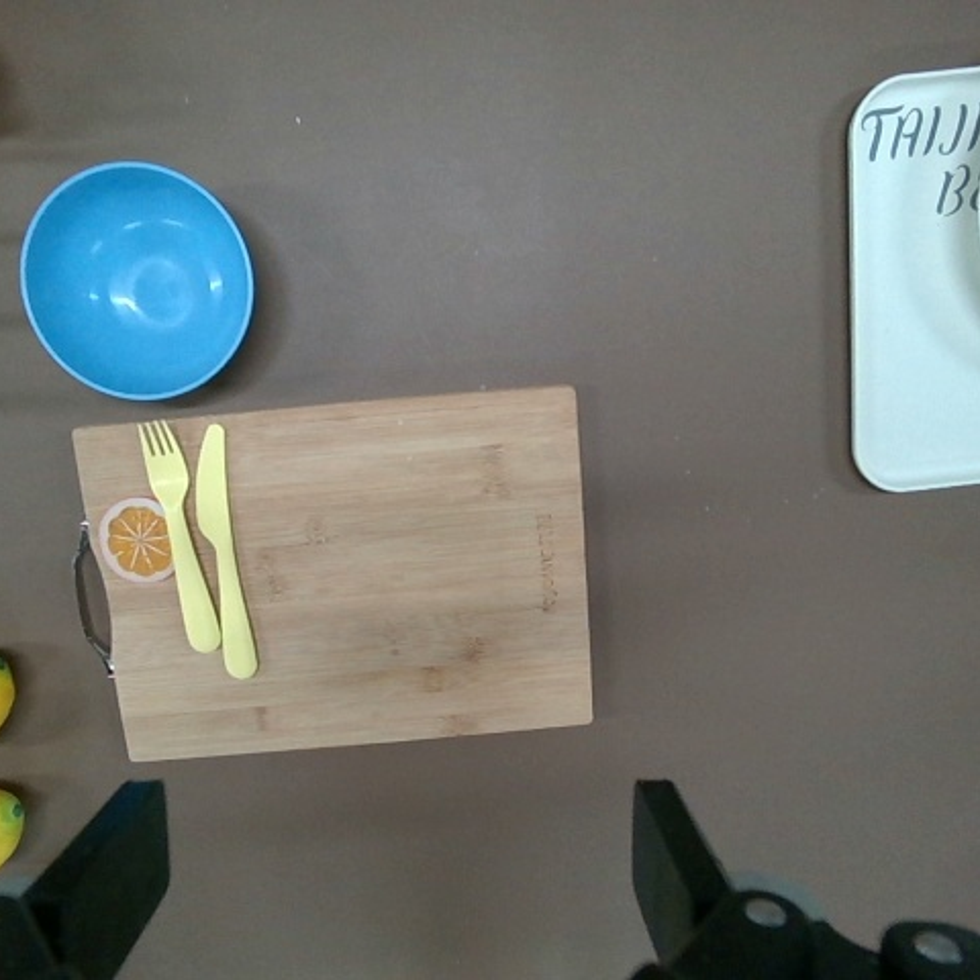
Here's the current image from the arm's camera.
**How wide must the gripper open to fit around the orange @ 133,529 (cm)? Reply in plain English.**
Measured across, the orange @ 133,529 comes to 4.7 cm.

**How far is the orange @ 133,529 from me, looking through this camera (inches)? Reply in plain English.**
The orange @ 133,529 has a depth from the camera of 20.6 in.

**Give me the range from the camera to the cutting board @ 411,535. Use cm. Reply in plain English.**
Relative to the camera, the cutting board @ 411,535 sits at a depth of 53.2 cm.

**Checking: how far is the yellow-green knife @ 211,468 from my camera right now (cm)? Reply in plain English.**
The depth of the yellow-green knife @ 211,468 is 51.8 cm.

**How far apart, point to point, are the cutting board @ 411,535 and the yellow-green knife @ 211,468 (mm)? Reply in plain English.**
The 3D distance between the cutting board @ 411,535 and the yellow-green knife @ 211,468 comes to 139 mm.

